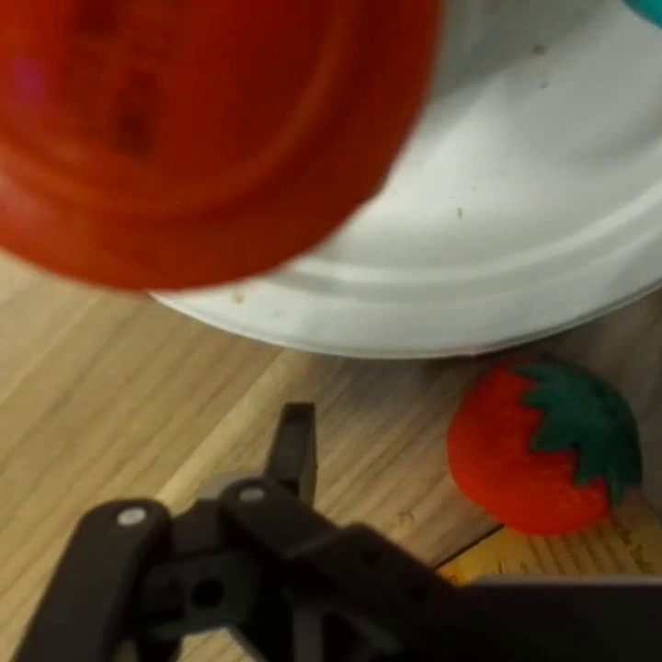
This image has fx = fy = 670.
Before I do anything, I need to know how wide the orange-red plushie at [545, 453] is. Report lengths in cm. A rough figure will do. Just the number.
4
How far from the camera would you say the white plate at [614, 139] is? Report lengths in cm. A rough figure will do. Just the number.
16
